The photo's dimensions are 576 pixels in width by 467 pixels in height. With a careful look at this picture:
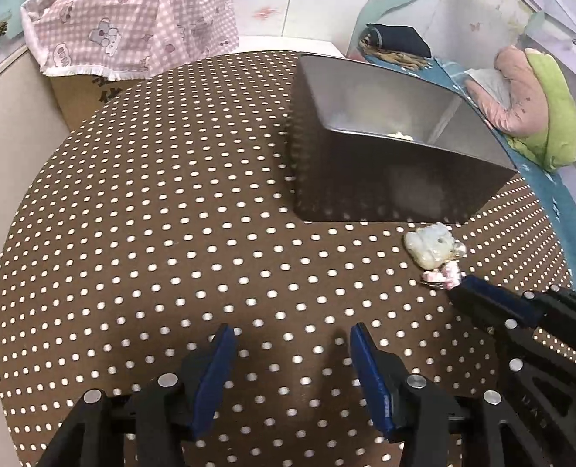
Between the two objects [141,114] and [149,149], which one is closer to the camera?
[149,149]

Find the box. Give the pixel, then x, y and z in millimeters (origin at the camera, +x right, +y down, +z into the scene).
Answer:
(393, 179), at (57, -30, 136)

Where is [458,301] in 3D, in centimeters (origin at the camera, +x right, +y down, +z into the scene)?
(10.8, 4.1, 14.2)

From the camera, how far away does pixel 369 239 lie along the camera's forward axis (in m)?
0.165

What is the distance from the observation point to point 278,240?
15.6 centimetres

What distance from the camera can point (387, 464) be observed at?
0.309ft

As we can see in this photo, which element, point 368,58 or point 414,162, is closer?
point 414,162

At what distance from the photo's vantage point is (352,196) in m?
0.148

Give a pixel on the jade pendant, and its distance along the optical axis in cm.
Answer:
(431, 244), 16.0 cm

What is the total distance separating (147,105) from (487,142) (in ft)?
0.974

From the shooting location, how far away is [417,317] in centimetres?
14.1

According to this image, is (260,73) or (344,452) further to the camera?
(260,73)

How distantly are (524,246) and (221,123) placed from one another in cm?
30.4

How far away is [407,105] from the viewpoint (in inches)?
7.59

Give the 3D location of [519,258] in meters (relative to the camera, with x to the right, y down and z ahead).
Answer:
(0.214, 0.016, 0.181)

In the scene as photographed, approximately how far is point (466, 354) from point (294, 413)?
4.51 inches

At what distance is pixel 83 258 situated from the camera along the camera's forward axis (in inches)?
5.21

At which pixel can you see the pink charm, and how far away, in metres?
[441, 277], 0.152 metres

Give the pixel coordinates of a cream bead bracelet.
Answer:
[400,136]

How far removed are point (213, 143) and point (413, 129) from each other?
6.84 inches

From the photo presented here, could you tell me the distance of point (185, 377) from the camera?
74mm
